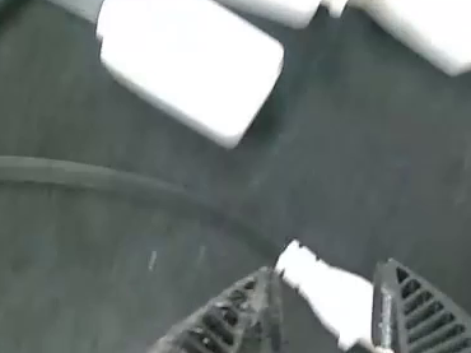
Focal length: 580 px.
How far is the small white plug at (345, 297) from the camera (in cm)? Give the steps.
Physical span ~ 2.1 cm
Edges: (319, 320), (366, 280)
Span in the image = sqrt((366 - 319)**2 + (320 - 280)**2) = 62 px
Distance = focal length * physical span / span in the image = 580 * 2.1 / 62 = 19.6 cm
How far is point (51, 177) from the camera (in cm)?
17.8
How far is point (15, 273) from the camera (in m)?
0.17
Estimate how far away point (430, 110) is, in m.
0.21
